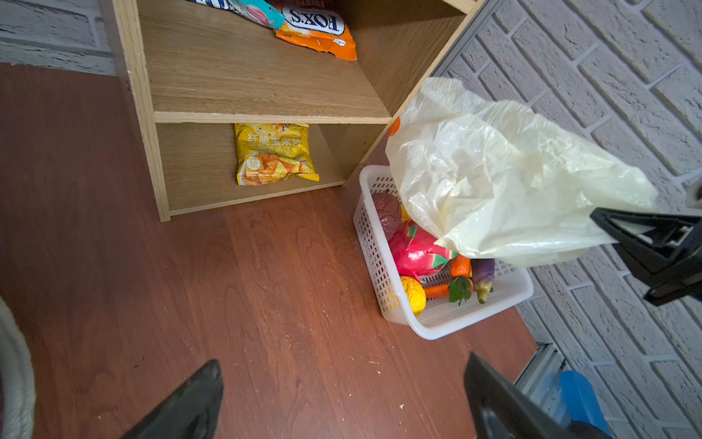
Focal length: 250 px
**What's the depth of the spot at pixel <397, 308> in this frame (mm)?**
The spot at pixel <397, 308> sits about 363 mm away.

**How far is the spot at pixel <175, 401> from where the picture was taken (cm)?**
Around 7.2 cm.

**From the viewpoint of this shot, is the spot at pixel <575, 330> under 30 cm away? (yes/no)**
no

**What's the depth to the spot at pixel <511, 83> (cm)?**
It's 59.2 cm away.

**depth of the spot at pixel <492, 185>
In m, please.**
Looks like 0.267 m.

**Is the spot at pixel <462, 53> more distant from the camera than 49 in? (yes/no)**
no

